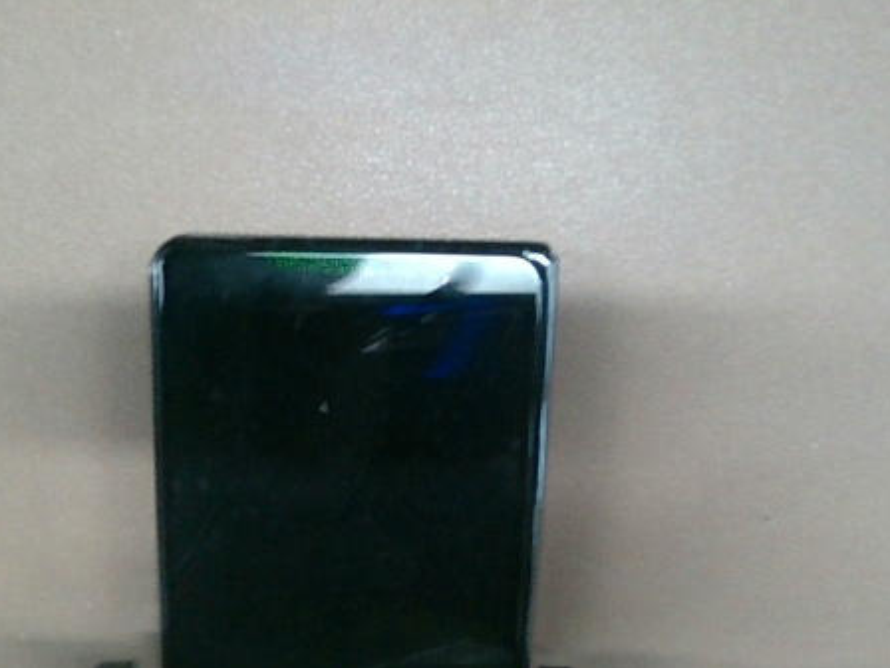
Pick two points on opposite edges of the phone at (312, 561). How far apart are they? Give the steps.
Actual size ≈ 6.8 cm
Edge pixels: (161, 561), (533, 561)
Apparent size = 533 - 161 = 372 px
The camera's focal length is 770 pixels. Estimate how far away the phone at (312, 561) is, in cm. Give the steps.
Distance from the camera = focal length · actual size / apparent size = 770 · 6.8 / 372 = 14.1 cm
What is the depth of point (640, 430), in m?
0.145
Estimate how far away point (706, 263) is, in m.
0.139
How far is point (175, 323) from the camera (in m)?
0.133
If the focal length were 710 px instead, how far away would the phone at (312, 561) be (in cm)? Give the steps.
Distance from the camera = focal length · actual size / apparent size = 710 · 6.8 / 372 = 13.0 cm
